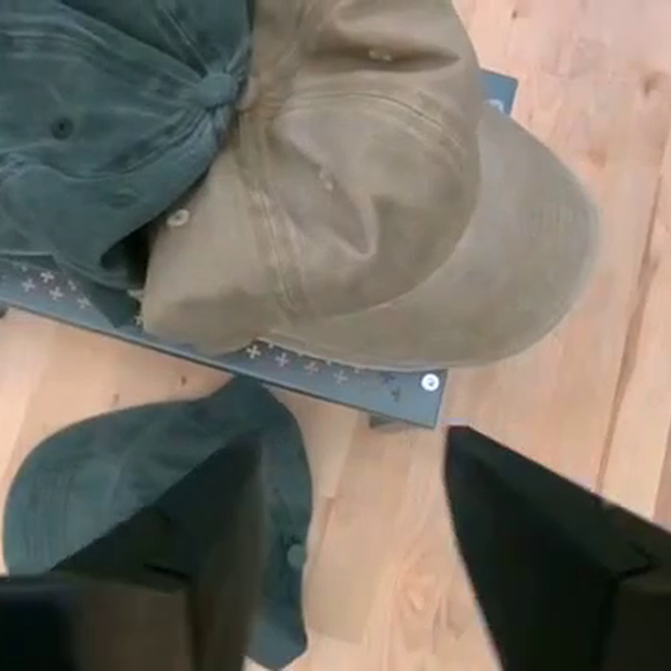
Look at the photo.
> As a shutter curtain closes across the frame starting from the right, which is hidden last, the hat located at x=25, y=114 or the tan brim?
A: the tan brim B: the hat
B: the hat
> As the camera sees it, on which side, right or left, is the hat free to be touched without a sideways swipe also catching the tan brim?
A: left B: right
A: left
